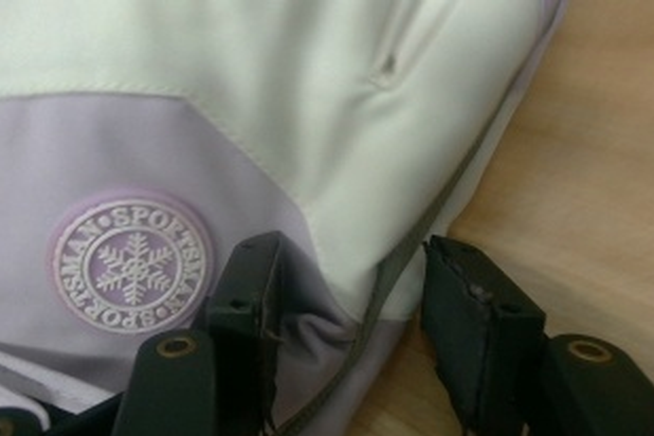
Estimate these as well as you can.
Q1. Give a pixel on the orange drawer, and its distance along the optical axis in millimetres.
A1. Orange drawer not visible

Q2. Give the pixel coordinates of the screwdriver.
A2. Not in the image

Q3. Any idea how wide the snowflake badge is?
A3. Around 32 millimeters

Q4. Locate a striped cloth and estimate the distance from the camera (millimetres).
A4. No striped cloth visible

